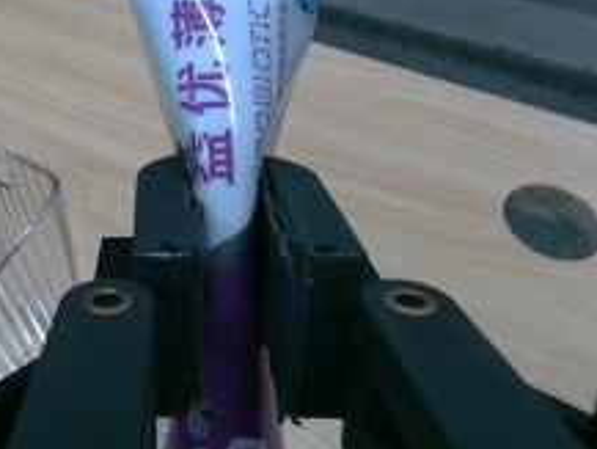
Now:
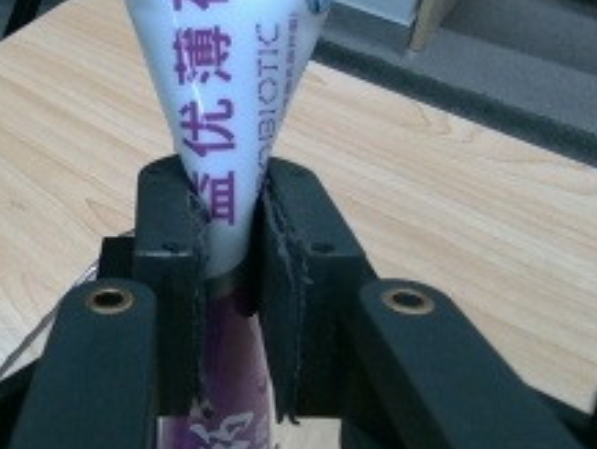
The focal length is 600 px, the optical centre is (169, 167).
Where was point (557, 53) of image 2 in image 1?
out of view
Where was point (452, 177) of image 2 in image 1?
hidden
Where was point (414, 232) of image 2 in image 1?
[159, 102]
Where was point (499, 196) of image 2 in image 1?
hidden
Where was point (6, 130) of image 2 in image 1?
out of view
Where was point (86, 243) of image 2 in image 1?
out of view
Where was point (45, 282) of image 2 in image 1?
out of view
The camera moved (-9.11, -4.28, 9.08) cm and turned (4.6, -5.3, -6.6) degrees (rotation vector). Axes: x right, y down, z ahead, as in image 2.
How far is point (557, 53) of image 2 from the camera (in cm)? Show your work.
Match in image 1: out of view, so can't triangulate
Depth by eye ≈ 135.4 cm
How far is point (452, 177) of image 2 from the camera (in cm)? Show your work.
Match in image 1: hidden, so can't triangulate
Depth by eye ≈ 32.8 cm
